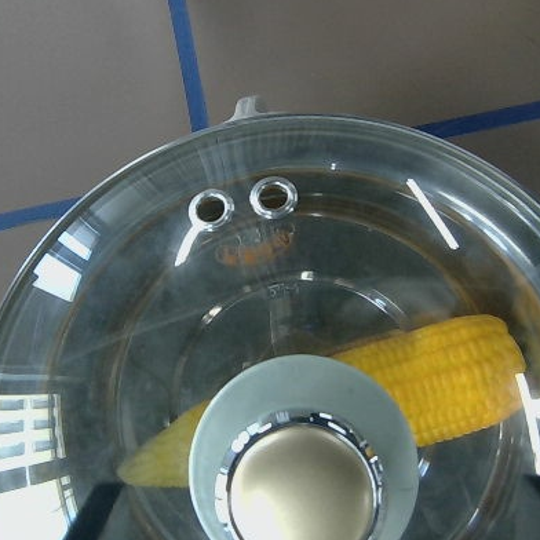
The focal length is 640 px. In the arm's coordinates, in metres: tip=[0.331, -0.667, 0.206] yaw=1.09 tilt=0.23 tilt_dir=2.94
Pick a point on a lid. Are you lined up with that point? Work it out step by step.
Lid: at (154, 252)
Spot straight below the gripper: (318, 487)
Error right in the picture ≈ -0.064 m
Error up in the picture ≈ 0.074 m
Picture right, in the arm's axes = (cos(yaw), sin(yaw)) = (cos(1.09), sin(1.09)) = (0.462, 0.887)
Picture up, in the arm's axes = (-sin(yaw), cos(yaw)) = (-0.887, 0.462)
Move = error right × picture right + error up × picture up = -0.064 × (0.462, 0.887) + 0.074 × (-0.887, 0.462) = (-0.095, -0.023) m
Target = tip + move = (0.331, -0.667) + (-0.095, -0.023) = (0.236, -0.690) m
Length of the move = √((-0.095)² + (-0.023)²) = 0.098 m
Lined up (within 0.02 m)? 0.098 ≥ 0.02, so no
